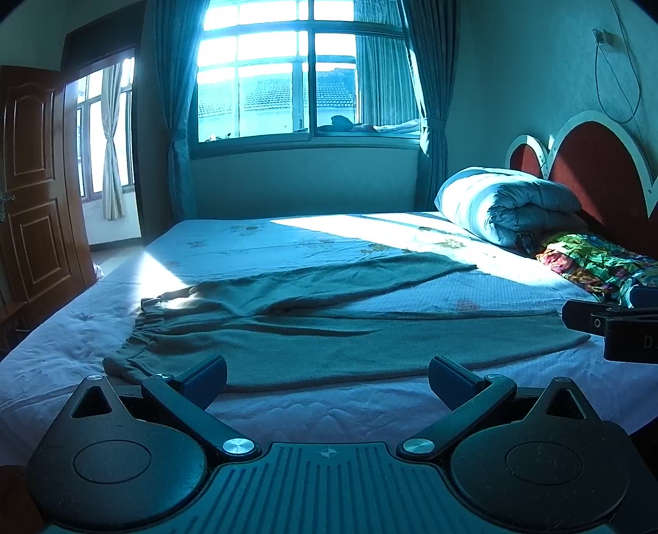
Which is the closer of the two, the surface at (485, 342) or the surface at (552, 104)?
A. the surface at (552, 104)
B. the surface at (485, 342)
B
which is nearer, the surface at (143, 284) or the surface at (419, 339)
A. the surface at (143, 284)
B. the surface at (419, 339)
B
between the surface at (371, 199) and the surface at (286, 361) which is further from camera
A. the surface at (371, 199)
B. the surface at (286, 361)
A
Could you estimate how far the surface at (426, 437) is from the camera?
A. 3.7 centimetres
B. 6.4 centimetres
C. 2.2 centimetres
B
Could you work out the distance between the surface at (371, 199) and the surface at (143, 284)?
A. 109.1 centimetres
B. 73.3 centimetres
C. 162.3 centimetres
C
How far does the surface at (426, 437) sit from the surface at (485, 342)?
A. 49.9 centimetres
B. 27.0 centimetres
A
